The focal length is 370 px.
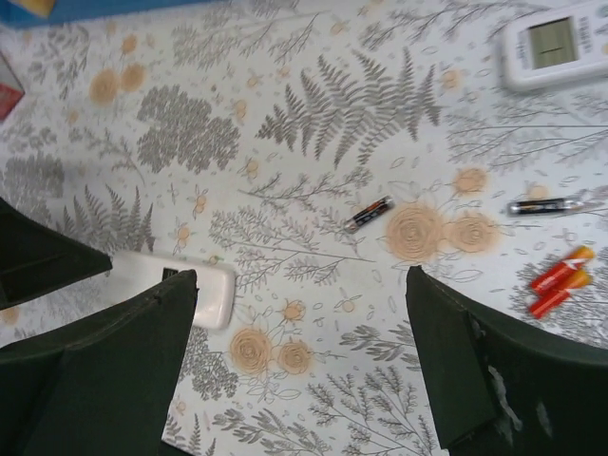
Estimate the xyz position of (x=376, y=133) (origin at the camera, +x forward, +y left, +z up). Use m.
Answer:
(0.302, -0.058, 0.080)

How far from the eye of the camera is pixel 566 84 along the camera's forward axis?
0.846 feet

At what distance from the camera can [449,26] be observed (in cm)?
28.8

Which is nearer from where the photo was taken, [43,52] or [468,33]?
[468,33]

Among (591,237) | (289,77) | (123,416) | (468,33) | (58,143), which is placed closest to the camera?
(123,416)

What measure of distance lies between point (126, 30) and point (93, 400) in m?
0.439

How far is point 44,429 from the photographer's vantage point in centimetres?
6.5

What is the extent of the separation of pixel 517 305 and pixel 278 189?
0.672 ft

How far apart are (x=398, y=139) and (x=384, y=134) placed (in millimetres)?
12

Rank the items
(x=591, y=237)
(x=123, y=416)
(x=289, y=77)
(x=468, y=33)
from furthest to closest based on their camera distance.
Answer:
(x=289, y=77) → (x=468, y=33) → (x=591, y=237) → (x=123, y=416)

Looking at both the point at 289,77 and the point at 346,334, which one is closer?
the point at 346,334

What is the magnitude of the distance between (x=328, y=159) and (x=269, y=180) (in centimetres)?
5.6

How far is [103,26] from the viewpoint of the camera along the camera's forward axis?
0.415 m

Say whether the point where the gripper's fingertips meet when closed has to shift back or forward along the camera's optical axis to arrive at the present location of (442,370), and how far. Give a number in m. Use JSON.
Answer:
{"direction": "back", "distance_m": 0.038}

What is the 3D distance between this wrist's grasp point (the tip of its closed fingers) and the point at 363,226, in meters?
0.160

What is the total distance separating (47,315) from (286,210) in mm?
308

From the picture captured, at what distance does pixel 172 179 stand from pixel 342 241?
18.3cm

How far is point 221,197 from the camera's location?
0.347 meters

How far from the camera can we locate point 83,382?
7.4 cm

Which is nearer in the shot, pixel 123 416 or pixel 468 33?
pixel 123 416

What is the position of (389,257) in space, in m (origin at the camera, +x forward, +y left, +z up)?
(0.291, -0.067, -0.020)

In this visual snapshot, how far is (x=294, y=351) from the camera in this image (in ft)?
1.025

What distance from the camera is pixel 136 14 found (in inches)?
15.70

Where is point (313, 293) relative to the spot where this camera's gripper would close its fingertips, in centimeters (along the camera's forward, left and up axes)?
(16.1, -0.9, -3.1)

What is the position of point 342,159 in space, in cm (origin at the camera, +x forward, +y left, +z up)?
(31.0, -3.2, 6.0)

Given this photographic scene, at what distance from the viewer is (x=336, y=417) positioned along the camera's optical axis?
0.297 meters

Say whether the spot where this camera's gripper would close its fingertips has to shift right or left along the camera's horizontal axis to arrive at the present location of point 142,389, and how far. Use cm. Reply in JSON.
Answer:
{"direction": "left", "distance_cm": 4.2}
